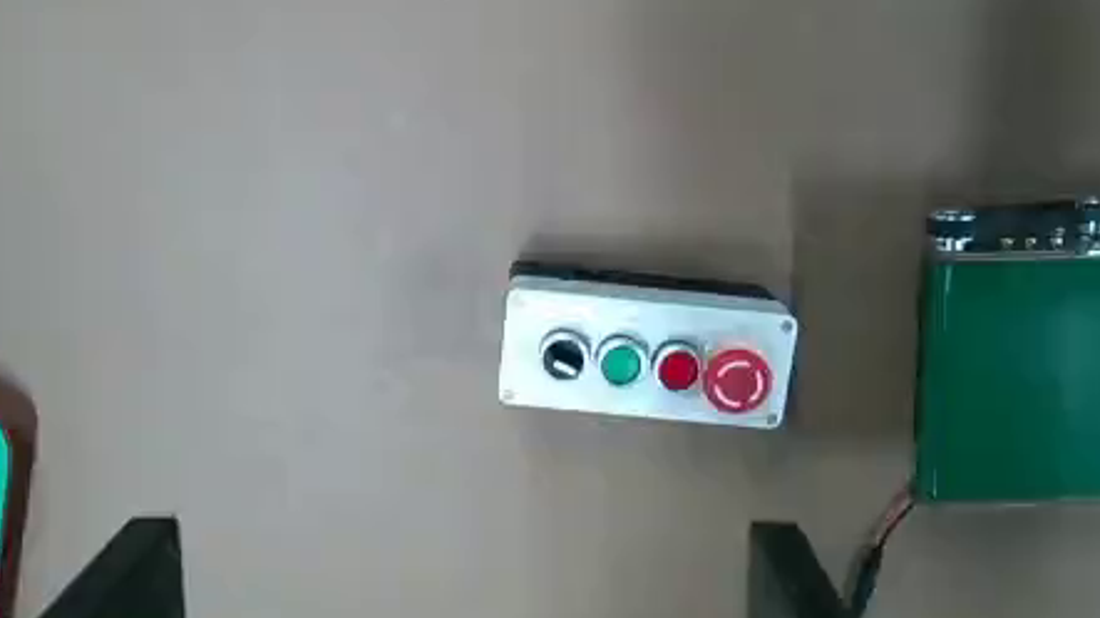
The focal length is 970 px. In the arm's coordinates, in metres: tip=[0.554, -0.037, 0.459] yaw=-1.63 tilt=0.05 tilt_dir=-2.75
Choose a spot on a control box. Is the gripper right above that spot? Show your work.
Control box: at (649, 351)
Spot straight below the gripper: (505, 178)
Offset right in the picture ≈ 0.084 m
Offset up in the picture ≈ -0.092 m
Picture right, in the arm's axes = (cos(yaw), sin(yaw)) = (cos(-1.63), sin(-1.63)) = (-0.059, -0.998)
Picture up, in the arm's axes = (-sin(yaw), cos(yaw)) = (0.998, -0.059)
Move = offset right * picture right + offset up * picture up = 0.084 * (-0.059, -0.998) + (-0.092) * (0.998, -0.059) = (-0.097, -0.078) m
Goal = tip + move = (0.554, -0.037) + (-0.097, -0.078) = (0.457, -0.115) m
Length of the move = sqrt((-0.097)^2 + (-0.078)^2) = 0.124 m
Lined up (within 0.02 m)? 0.124 >= 0.02, so no
